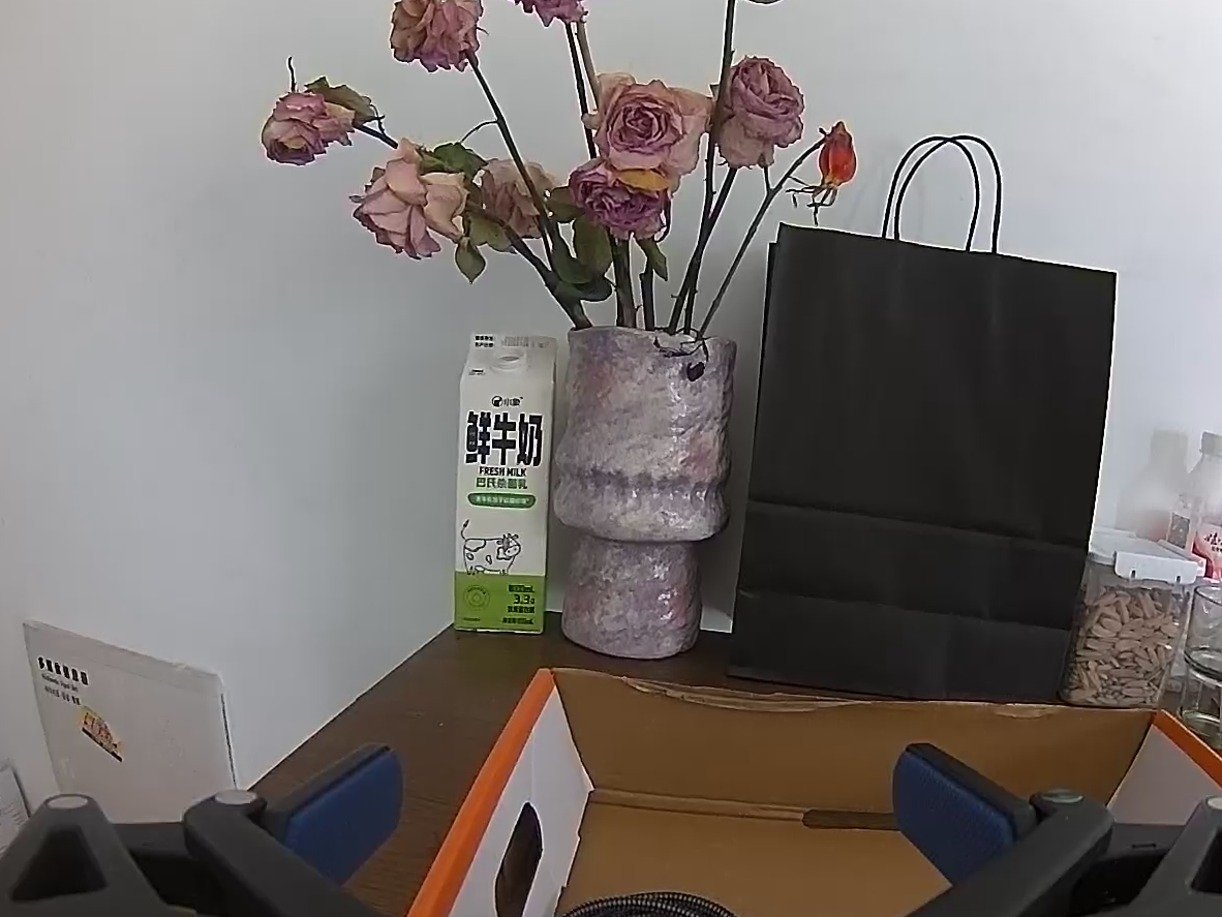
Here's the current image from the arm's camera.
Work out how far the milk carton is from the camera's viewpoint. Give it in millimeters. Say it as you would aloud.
Five hundred eighty-four millimetres.

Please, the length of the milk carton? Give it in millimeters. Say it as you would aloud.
Two hundred thirty-four millimetres.

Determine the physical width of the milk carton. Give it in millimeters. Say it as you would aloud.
Seventy-one millimetres.

